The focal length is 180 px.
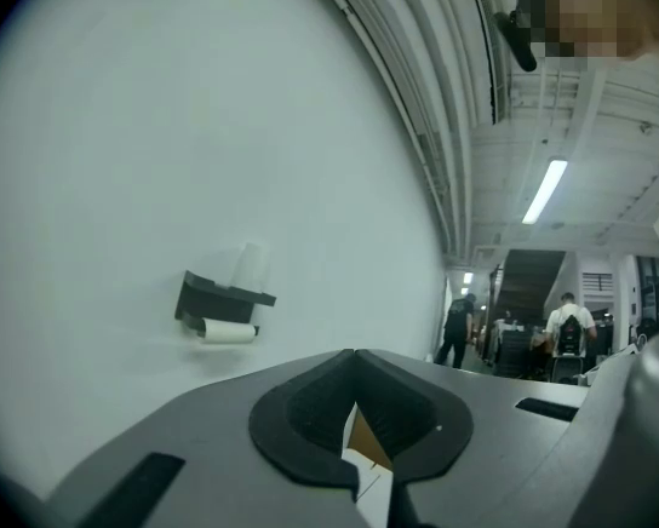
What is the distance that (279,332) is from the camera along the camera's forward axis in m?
0.500

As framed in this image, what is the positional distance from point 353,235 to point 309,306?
35.3 centimetres

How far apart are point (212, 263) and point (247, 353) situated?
0.239 metres

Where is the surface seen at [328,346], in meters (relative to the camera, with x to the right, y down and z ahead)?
(-0.006, 0.320, 0.672)

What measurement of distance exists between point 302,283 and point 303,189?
290mm

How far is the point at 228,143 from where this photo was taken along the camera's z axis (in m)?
0.349

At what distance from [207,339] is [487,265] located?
16.464 ft

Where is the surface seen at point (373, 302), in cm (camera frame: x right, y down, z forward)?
(23.4, 20.6, 94.6)

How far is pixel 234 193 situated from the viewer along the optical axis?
0.382m

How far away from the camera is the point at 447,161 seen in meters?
1.312

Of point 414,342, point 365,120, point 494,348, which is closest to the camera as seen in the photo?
point 365,120

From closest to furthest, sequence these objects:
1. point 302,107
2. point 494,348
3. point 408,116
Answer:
point 302,107 < point 408,116 < point 494,348

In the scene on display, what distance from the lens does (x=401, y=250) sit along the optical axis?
49.24 inches

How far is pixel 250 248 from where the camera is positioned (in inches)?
15.17

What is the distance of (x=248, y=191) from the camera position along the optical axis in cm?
40.8

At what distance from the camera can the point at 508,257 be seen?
108.76 inches

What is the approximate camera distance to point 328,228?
0.638m

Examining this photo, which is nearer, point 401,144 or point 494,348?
point 401,144

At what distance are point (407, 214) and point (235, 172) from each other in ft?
4.163

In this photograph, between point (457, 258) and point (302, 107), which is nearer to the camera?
point (302, 107)

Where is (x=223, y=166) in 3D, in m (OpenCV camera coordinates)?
(-0.238, -0.213, 0.352)

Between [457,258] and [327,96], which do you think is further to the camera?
[457,258]

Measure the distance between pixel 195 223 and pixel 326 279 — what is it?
16.99 inches
